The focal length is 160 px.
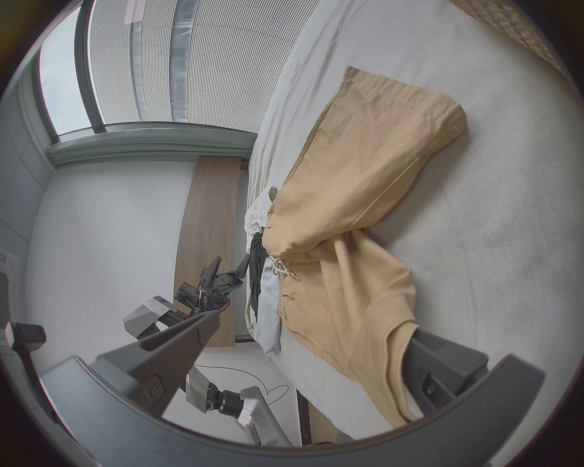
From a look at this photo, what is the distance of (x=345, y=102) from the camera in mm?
205

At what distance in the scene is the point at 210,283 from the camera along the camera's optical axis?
0.999ft

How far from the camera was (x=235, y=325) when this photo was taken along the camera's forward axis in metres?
0.89

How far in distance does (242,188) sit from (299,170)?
3.509ft

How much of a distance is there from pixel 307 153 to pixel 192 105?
4.119 feet

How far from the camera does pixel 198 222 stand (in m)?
1.03

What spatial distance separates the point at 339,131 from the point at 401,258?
214mm

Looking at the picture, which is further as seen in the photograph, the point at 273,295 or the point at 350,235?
the point at 273,295

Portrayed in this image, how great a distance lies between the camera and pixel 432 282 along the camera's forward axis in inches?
4.10

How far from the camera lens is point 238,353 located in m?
0.82

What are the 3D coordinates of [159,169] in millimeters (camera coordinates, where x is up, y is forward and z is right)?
(588, 1106, -1194)

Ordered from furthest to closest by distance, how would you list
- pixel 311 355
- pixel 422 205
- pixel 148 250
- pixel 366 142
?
pixel 148 250 → pixel 311 355 → pixel 366 142 → pixel 422 205

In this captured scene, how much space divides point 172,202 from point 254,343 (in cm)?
119.9

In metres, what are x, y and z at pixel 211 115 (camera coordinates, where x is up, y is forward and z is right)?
(0.945, 0.988, -0.635)

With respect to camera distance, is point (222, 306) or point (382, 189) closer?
point (382, 189)

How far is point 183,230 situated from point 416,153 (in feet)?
4.05

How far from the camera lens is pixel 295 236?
224 mm

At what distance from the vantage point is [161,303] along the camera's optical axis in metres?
0.33

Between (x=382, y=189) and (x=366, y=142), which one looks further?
(x=366, y=142)

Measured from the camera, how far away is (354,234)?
0.573ft

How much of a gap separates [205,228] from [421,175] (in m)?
1.18

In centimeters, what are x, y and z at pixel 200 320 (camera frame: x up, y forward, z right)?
(-4.7, 7.2, -5.0)

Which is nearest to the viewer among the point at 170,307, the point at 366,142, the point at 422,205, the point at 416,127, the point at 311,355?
the point at 416,127
